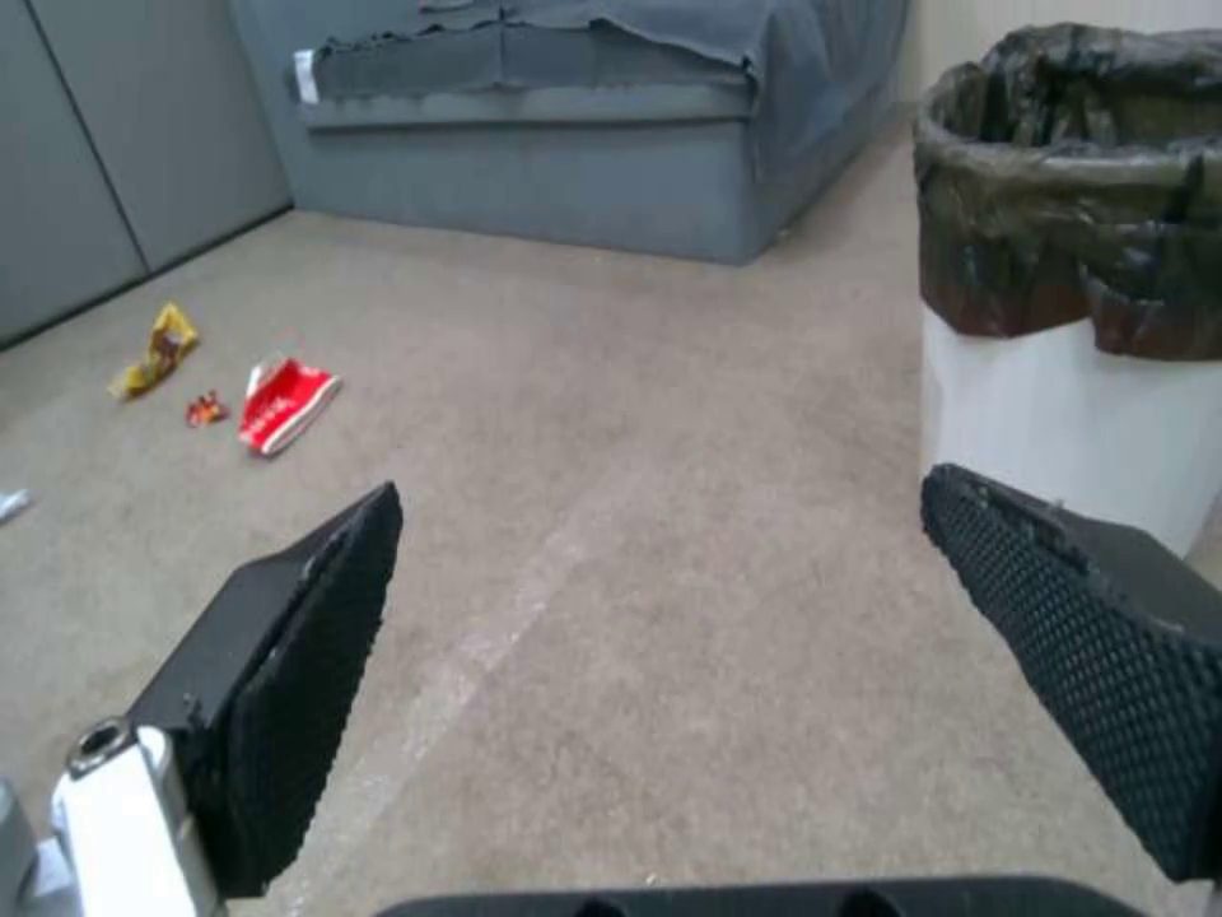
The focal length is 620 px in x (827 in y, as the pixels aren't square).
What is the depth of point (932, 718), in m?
0.38
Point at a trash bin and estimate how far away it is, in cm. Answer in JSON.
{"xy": [1076, 256], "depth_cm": 36.1}
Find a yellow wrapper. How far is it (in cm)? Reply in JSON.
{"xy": [172, 339], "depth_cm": 112.6}
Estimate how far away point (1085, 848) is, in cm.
31.8
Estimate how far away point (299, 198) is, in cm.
172.5
